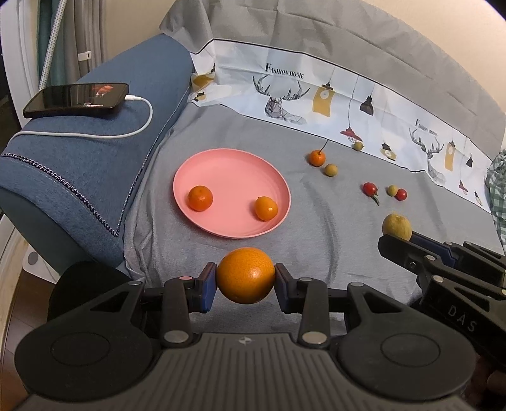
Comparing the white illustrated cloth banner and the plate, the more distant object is the white illustrated cloth banner.
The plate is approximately 20.2 cm in width.
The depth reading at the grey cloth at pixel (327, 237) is 39.9 cm.
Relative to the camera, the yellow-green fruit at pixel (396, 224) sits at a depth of 16.0 cm.
